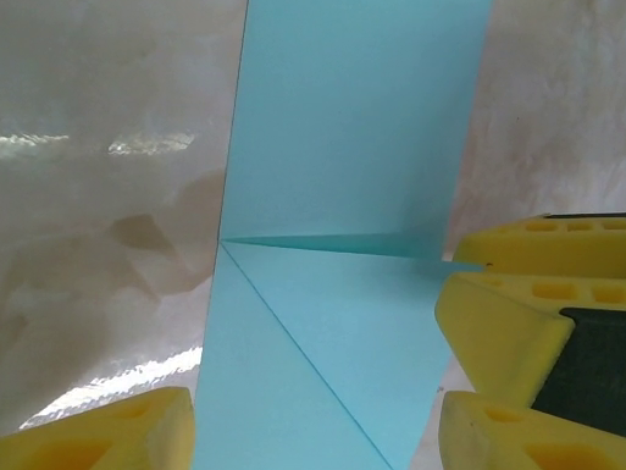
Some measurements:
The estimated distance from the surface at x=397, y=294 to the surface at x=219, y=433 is 7.5 cm.
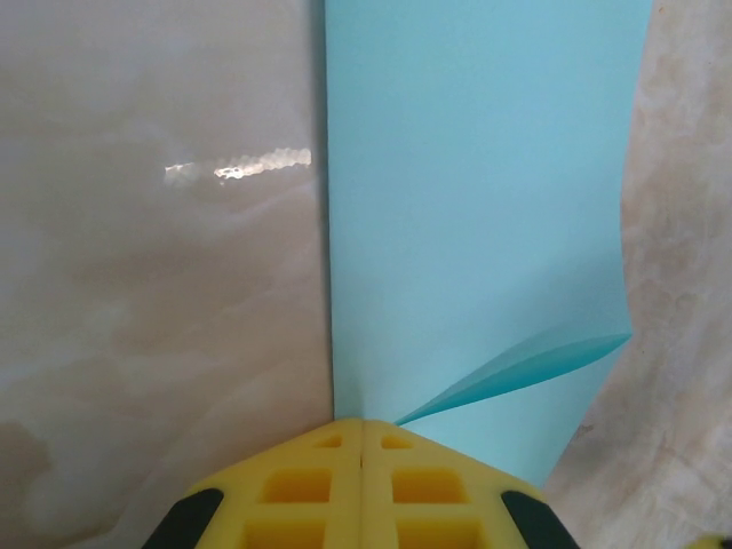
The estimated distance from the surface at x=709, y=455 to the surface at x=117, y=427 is 28.6 cm.
